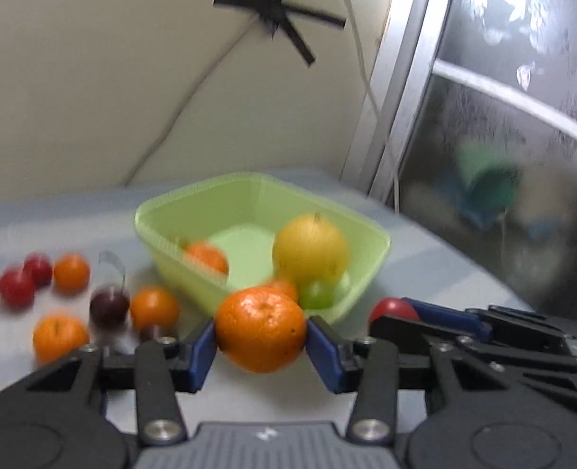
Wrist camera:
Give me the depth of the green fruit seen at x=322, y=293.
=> 0.262 m
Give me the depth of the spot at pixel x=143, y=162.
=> 0.419 m
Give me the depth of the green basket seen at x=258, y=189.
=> 0.362 m
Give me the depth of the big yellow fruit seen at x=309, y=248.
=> 0.267 m
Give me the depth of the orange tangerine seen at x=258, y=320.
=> 0.125 m
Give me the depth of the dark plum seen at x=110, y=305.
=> 0.201 m
